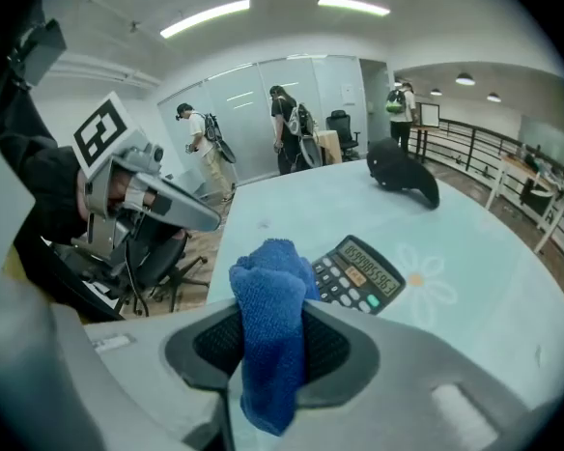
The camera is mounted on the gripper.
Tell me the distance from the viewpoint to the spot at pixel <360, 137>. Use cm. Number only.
282
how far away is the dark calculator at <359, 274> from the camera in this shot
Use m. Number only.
0.18
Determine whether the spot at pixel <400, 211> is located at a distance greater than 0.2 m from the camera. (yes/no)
Yes.
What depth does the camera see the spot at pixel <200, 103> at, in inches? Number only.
77
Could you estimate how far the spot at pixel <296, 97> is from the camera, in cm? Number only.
219
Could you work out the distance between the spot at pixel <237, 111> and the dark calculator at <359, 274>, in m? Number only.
3.08
